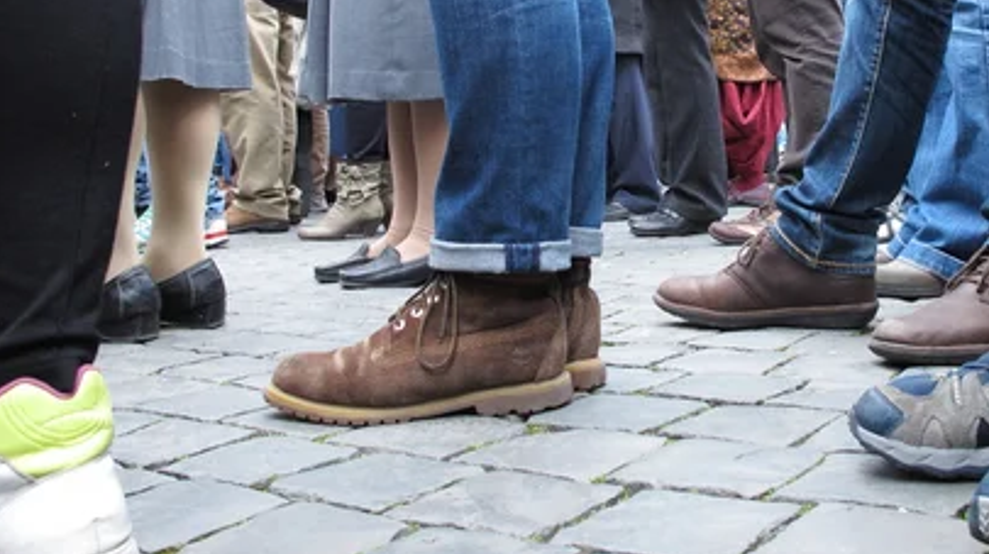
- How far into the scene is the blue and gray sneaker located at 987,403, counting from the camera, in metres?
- From the lens, the blue and gray sneaker located at 987,403 is about 1.609 metres away.
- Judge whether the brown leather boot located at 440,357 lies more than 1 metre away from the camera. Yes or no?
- Yes.
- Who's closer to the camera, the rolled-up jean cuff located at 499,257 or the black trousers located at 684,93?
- Of the rolled-up jean cuff located at 499,257 and the black trousers located at 684,93, the lower depth value goes to the rolled-up jean cuff.
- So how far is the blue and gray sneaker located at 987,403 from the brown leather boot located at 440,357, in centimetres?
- Between the blue and gray sneaker located at 987,403 and the brown leather boot located at 440,357, the distance is 50.7 centimetres.
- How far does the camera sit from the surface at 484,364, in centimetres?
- The surface at 484,364 lies at roughly 186.0 centimetres from the camera.
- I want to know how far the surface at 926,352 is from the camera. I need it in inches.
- Along the camera's viewing axis, the surface at 926,352 is 78.5 inches out.
